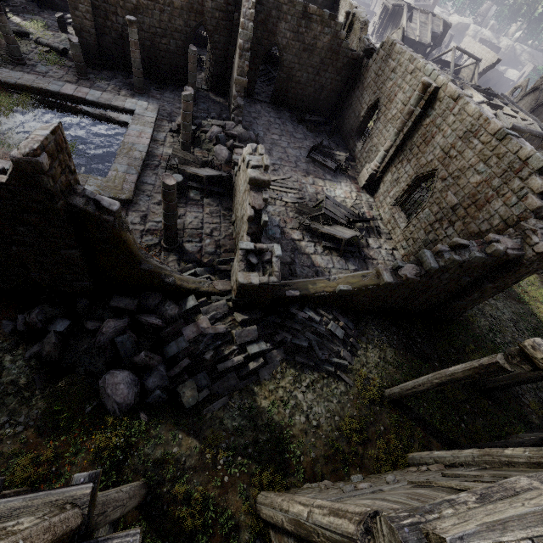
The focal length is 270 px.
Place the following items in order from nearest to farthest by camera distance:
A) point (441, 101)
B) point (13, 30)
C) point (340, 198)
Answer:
point (441, 101) < point (340, 198) < point (13, 30)

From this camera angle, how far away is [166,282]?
877 centimetres

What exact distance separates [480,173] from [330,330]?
9.21 m

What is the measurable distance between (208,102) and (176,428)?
2171cm

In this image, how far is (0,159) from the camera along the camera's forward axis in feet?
40.1

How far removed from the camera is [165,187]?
364 inches

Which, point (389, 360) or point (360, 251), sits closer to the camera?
point (389, 360)

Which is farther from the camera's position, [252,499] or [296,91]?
[296,91]

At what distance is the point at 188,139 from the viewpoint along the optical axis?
48.8 ft

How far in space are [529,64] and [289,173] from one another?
110737 mm

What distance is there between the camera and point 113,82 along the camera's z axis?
1877 centimetres

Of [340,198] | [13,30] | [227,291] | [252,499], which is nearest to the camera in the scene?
[252,499]

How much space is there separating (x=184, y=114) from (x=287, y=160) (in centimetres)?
717

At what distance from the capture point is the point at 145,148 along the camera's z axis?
1470 centimetres

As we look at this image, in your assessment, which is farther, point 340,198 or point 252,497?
point 340,198

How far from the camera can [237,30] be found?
18734 mm

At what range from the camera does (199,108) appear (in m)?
19.7

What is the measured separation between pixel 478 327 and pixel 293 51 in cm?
2229

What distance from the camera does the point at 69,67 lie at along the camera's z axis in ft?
60.3

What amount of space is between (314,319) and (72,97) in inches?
747

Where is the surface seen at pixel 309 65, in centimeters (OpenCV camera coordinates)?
(294, -1603, 2116)

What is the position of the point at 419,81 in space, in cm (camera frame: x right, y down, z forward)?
(821, -1056, 1505)

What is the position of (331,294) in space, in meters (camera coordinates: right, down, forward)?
(2.36, 0.92, 10.73)
